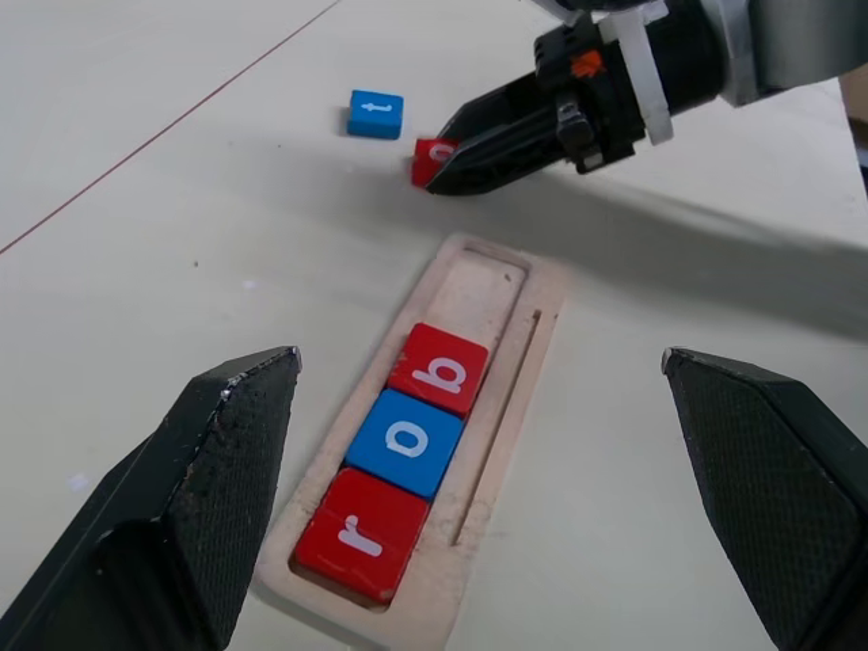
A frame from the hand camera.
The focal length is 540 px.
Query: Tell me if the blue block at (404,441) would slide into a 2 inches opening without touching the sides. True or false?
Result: True
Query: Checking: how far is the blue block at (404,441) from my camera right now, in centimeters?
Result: 18.1 centimeters
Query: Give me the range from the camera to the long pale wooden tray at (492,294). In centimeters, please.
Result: 23.3 centimeters
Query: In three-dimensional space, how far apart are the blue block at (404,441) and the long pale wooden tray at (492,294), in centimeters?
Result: 8.2 centimeters
